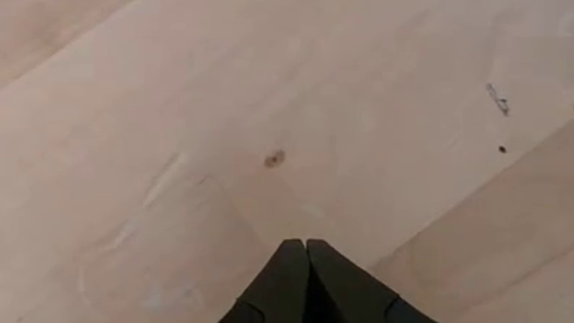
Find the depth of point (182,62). 12.3 cm
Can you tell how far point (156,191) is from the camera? 11.9 cm
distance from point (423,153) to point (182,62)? 6.8 cm
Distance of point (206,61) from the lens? 12.4 cm
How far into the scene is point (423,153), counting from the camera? 12.7 cm
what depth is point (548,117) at 13.0 cm
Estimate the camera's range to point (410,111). 12.7 cm
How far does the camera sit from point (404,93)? 12.8 cm
